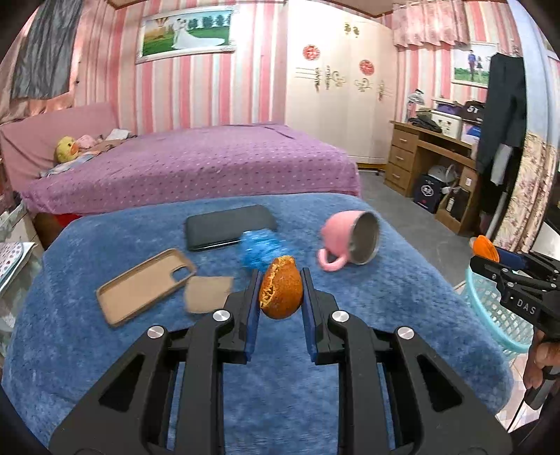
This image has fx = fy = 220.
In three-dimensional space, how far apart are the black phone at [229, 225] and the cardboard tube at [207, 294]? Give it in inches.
5.9 inches
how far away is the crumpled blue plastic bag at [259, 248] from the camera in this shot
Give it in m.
0.269 meters
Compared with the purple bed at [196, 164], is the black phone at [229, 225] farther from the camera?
no
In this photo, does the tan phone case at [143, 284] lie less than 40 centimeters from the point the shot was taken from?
yes
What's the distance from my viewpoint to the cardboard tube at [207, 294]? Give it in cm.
22.1 centimeters
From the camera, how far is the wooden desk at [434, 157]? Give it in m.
1.665 meters
